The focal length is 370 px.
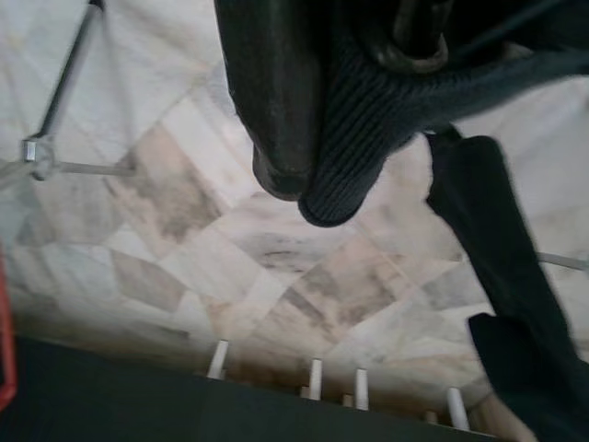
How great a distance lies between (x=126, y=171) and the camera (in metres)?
1.021

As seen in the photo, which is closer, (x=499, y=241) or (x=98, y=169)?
(x=499, y=241)

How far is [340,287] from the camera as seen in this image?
122.7 cm

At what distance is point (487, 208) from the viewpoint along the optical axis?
411 mm

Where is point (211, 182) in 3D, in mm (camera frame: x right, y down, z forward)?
(-234, -123, 1029)

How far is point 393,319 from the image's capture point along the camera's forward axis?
1298mm

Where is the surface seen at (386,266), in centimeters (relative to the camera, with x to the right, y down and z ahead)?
(28.2, 12.4, 114.5)

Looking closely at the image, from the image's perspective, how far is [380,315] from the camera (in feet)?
4.236

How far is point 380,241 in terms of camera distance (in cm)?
108.4

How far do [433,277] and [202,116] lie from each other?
82.5 cm

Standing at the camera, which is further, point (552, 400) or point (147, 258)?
point (147, 258)

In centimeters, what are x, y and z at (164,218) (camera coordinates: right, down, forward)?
(-40.1, -2.5, 113.0)

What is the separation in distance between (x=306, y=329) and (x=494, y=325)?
1.047m

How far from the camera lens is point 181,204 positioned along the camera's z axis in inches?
42.87

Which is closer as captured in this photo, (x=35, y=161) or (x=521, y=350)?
(x=521, y=350)

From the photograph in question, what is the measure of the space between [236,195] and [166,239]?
12.34 inches

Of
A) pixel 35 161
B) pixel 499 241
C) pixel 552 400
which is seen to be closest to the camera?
pixel 552 400

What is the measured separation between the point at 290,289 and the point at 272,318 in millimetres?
178

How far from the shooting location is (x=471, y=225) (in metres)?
0.425

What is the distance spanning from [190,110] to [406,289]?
0.844m

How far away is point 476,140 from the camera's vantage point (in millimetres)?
457

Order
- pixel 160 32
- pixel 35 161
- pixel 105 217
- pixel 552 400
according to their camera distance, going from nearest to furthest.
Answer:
pixel 552 400 < pixel 35 161 < pixel 160 32 < pixel 105 217

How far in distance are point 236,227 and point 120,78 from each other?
49.6cm
